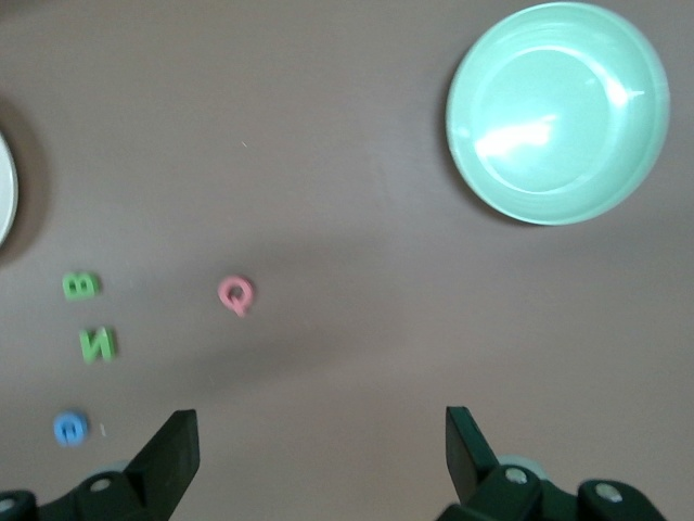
In the wrist view, how should the gripper be shifted to sit in line with the green plate located at (557, 113), in cm?
right 21 and up 17
In gripper-forward terms, how far away is the green plate located at (557, 113) from the tips, in cm? Just the number.
25
